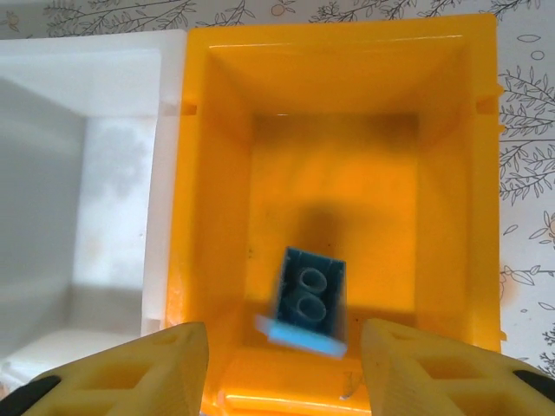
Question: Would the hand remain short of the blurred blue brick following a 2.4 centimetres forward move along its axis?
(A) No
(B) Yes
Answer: (B) Yes

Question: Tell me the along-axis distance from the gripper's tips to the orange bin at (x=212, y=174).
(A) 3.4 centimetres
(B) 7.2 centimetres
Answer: (B) 7.2 centimetres

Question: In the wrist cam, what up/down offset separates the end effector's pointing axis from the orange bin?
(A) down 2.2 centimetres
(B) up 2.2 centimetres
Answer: (B) up 2.2 centimetres

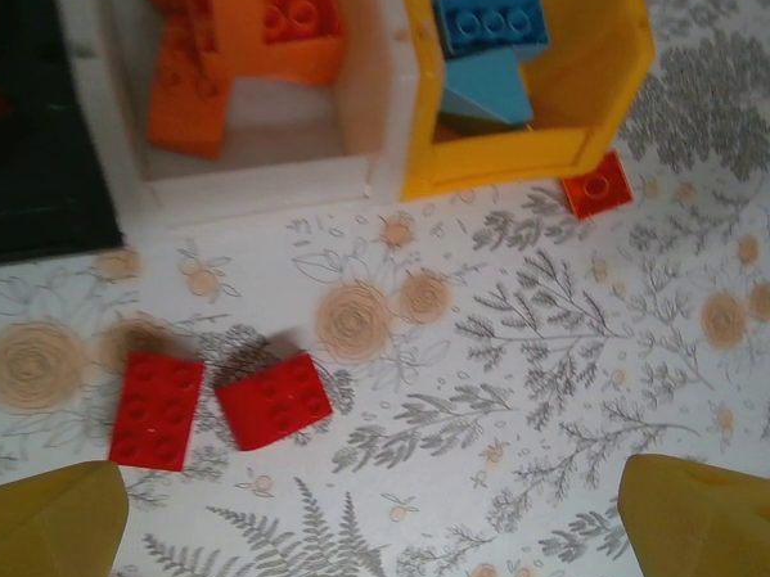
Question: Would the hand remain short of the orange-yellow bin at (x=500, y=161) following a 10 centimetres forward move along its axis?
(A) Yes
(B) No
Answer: (A) Yes

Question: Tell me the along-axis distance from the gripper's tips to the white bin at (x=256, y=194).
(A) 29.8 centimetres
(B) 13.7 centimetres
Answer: (B) 13.7 centimetres

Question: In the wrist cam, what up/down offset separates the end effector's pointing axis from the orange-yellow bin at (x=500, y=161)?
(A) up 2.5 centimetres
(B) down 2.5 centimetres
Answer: (A) up 2.5 centimetres

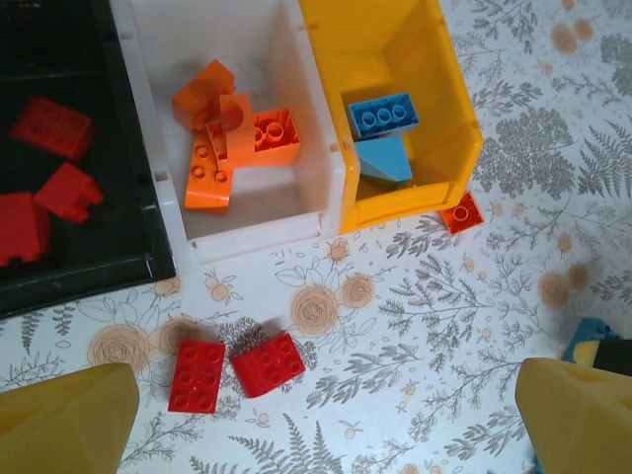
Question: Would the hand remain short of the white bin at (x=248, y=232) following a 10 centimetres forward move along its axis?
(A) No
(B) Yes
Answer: (B) Yes

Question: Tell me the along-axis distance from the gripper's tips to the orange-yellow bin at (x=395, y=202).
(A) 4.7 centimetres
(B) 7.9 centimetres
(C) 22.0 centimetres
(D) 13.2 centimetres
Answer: (C) 22.0 centimetres

